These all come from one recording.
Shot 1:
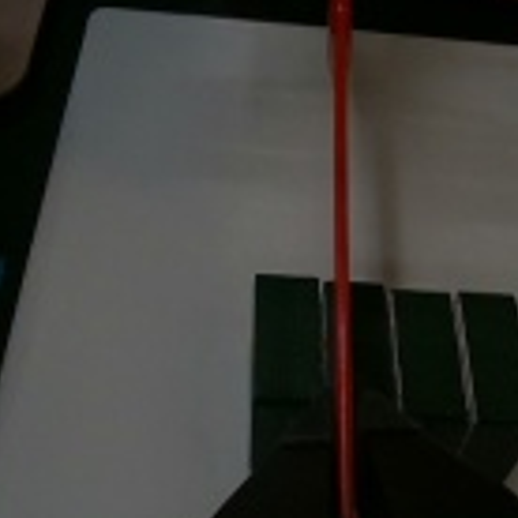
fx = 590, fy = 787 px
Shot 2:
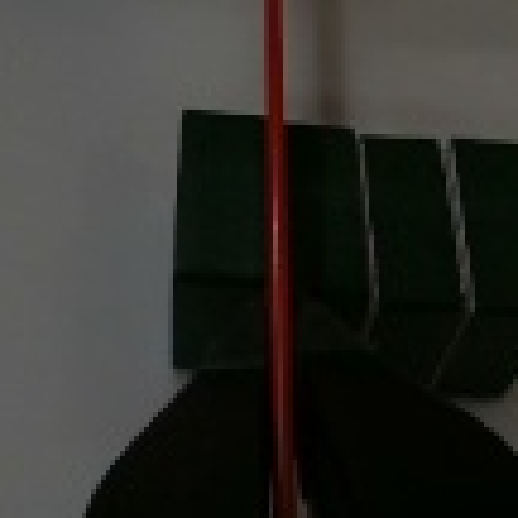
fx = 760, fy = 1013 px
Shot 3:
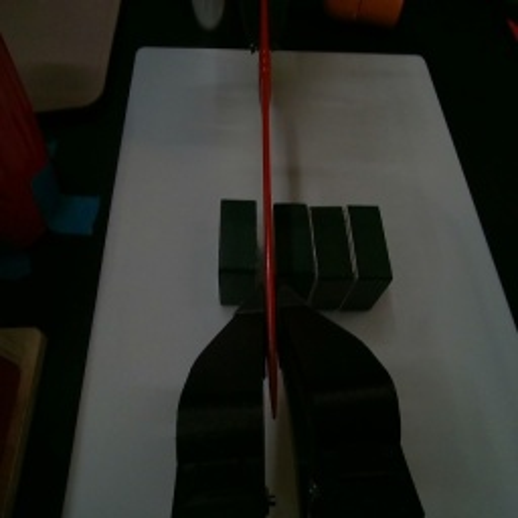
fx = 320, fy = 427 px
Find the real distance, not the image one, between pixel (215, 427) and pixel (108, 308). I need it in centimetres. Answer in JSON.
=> {"estimate_cm": 13.7}
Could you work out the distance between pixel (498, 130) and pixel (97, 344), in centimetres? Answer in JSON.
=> {"estimate_cm": 30.5}
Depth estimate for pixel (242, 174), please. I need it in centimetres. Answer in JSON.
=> {"estimate_cm": 21.3}
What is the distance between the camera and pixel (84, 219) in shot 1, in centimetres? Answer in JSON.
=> {"estimate_cm": 25.1}
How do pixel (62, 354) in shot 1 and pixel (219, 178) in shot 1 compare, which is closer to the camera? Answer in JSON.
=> {"estimate": "pixel (62, 354) in shot 1"}
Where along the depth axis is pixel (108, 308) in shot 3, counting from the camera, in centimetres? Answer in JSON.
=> {"estimate_cm": 18.3}
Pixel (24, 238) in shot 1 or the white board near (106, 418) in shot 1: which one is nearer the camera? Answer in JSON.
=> {"estimate": "white board near (106, 418) in shot 1"}
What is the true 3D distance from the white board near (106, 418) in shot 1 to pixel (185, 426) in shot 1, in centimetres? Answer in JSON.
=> {"estimate_cm": 2.8}
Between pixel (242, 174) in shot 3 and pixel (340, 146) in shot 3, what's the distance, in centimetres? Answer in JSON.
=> {"estimate_cm": 7.3}
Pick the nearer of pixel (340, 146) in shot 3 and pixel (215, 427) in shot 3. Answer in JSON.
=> {"estimate": "pixel (215, 427) in shot 3"}
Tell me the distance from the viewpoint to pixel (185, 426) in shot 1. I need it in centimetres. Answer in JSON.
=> {"estimate_cm": 20.6}
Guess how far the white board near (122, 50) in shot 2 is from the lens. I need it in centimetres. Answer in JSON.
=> {"estimate_cm": 23.5}
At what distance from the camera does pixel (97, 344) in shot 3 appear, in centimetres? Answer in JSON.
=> {"estimate_cm": 17.6}
